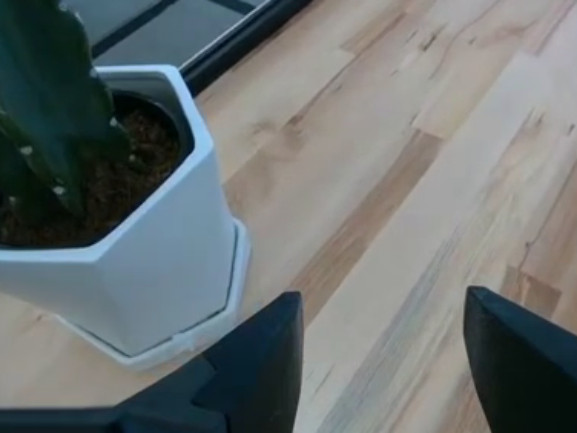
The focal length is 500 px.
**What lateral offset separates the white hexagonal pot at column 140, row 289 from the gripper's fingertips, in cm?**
Left by 10.7cm

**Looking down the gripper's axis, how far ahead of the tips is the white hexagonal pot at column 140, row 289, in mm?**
123mm

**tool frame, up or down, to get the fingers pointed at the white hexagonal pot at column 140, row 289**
Down

